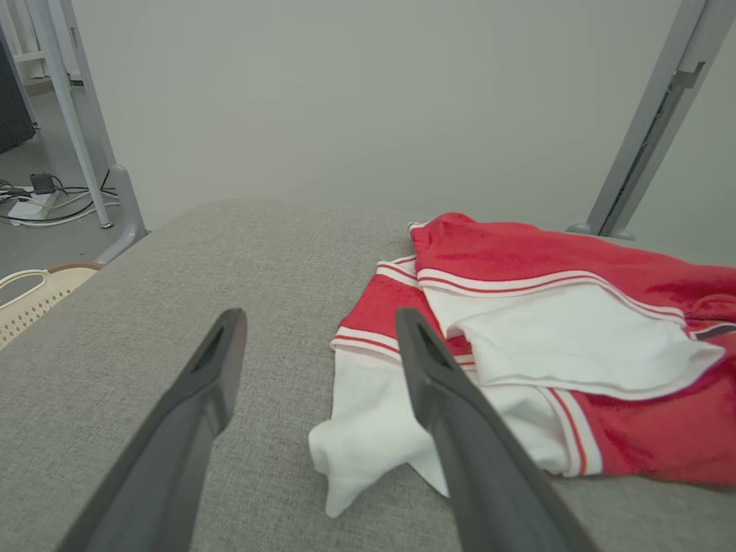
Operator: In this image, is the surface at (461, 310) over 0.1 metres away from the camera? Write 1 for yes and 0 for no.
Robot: 1
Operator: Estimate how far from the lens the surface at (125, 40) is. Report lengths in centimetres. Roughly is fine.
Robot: 63 centimetres
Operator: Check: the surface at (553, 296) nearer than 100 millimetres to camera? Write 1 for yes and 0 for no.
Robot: 0
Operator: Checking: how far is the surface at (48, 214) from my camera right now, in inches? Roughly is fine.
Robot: 44 inches
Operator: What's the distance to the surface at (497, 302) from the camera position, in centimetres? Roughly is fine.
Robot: 24 centimetres
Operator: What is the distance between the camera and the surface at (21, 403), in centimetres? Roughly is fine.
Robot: 18 centimetres
